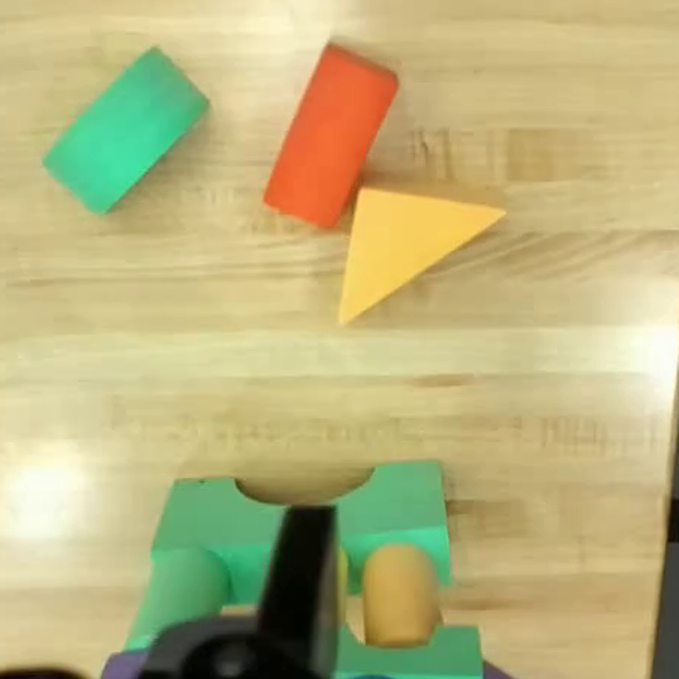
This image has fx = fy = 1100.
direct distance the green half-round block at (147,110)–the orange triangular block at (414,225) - 13.1 cm
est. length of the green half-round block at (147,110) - 7.6 cm
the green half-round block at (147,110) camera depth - 49.6 cm
